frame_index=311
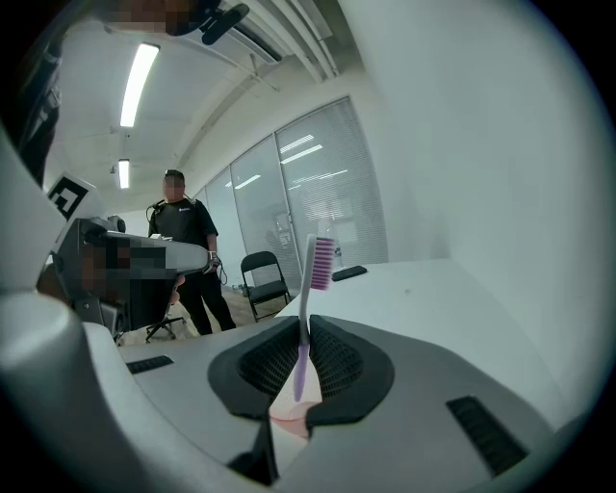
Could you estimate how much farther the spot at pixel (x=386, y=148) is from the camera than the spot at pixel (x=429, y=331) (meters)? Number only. 0.95
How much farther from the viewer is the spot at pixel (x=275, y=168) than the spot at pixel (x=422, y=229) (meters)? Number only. 0.70
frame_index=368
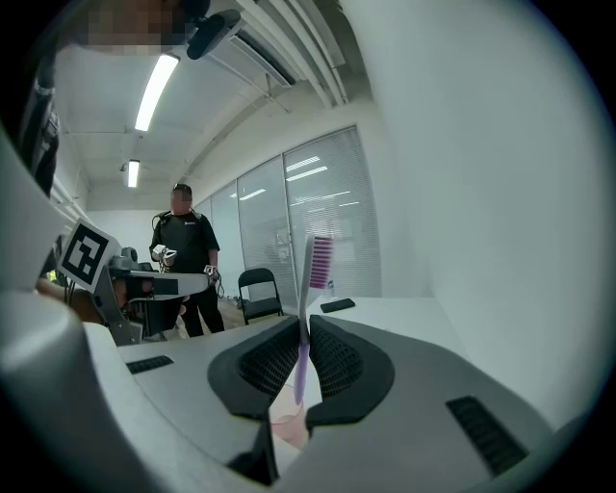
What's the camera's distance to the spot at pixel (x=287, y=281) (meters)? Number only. 2.06
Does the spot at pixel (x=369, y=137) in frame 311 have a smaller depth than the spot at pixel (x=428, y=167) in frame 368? nope
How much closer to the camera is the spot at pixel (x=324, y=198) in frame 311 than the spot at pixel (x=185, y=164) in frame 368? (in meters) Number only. 1.19
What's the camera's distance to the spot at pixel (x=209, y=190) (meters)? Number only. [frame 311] 2.72
